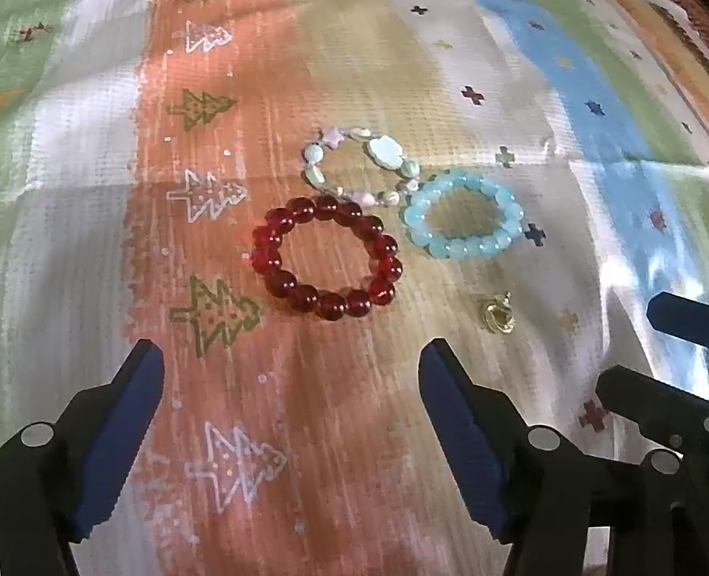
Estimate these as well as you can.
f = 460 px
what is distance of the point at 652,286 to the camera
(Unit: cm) 28.1
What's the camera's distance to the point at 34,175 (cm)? 20.1
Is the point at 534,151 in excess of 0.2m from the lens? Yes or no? Yes.
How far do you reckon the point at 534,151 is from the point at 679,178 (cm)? 19.9
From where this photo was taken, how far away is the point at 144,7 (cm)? 27.6
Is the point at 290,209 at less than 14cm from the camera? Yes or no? No.
